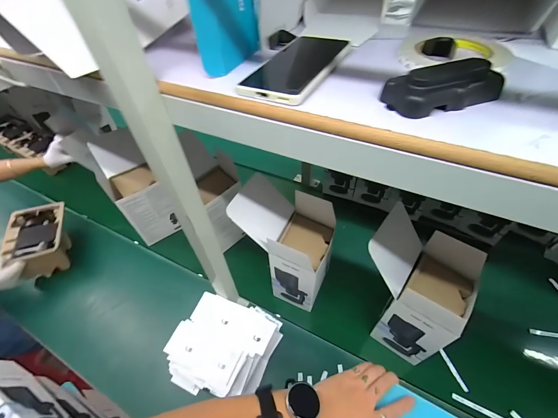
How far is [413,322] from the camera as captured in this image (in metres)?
0.52

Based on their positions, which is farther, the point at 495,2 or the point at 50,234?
the point at 50,234

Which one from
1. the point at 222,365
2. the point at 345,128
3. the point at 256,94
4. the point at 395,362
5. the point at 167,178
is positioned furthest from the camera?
the point at 395,362

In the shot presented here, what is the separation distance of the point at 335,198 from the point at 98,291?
88.2 centimetres

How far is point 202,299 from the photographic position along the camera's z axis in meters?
0.70

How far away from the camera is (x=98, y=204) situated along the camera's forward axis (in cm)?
135.2

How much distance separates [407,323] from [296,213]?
33.8 cm

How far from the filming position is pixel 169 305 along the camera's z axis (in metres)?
0.76

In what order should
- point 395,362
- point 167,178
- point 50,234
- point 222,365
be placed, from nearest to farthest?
1. point 167,178
2. point 222,365
3. point 395,362
4. point 50,234

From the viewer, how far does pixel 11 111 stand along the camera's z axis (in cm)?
156.2

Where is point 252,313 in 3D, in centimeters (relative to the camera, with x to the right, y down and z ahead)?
(-6.7, 26.3, 67.1)

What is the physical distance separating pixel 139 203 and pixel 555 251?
1201 millimetres

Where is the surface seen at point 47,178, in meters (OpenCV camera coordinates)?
(-1.020, -0.135, 1.176)

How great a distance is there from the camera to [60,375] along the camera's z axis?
799 mm

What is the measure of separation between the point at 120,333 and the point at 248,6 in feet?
2.73

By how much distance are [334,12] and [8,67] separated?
1.917 feet

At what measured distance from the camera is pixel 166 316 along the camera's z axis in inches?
29.34

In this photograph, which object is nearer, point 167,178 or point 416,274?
point 167,178

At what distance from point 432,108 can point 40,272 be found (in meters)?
1.13

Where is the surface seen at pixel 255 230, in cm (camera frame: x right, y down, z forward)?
(-5.2, 4.8, 60.3)

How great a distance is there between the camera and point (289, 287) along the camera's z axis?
0.67 meters

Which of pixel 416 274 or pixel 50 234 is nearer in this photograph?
pixel 416 274

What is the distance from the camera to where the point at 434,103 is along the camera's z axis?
0.23 metres
